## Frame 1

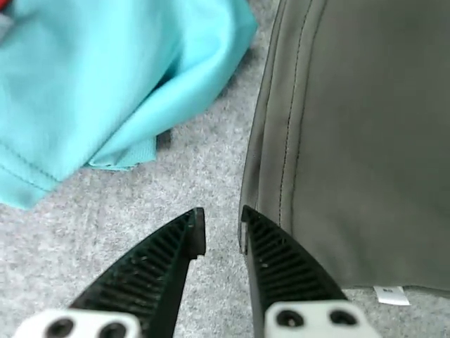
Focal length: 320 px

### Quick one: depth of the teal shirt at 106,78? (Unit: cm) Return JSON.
{"estimate_cm": 11.5}

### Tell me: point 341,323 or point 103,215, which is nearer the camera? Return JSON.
{"estimate": "point 341,323"}

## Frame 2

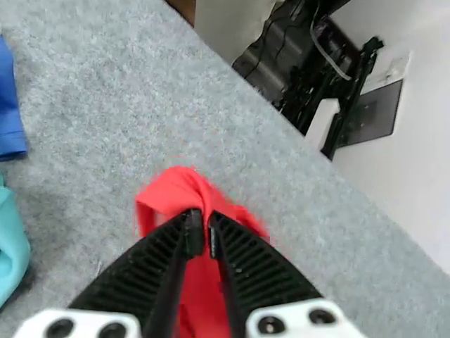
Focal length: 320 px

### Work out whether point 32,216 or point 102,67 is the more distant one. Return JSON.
{"estimate": "point 102,67"}

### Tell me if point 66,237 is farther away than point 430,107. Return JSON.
{"estimate": false}

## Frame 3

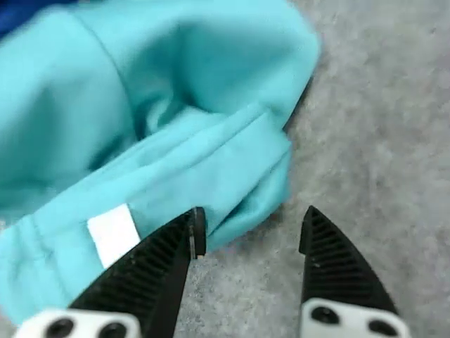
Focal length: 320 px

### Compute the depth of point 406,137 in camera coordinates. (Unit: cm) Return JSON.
{"estimate_cm": 17.0}

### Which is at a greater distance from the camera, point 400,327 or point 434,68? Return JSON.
{"estimate": "point 434,68"}

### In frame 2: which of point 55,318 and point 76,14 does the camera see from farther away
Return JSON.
{"estimate": "point 76,14"}

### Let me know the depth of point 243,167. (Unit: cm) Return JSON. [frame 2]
{"estimate_cm": 37.0}

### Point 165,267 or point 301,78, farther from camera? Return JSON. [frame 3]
{"estimate": "point 301,78"}

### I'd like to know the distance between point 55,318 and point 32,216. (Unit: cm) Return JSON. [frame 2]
{"estimate_cm": 23.3}

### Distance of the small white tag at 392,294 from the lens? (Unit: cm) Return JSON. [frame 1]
{"estimate_cm": 18.2}

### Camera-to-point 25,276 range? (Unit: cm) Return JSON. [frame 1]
{"estimate_cm": 18.9}

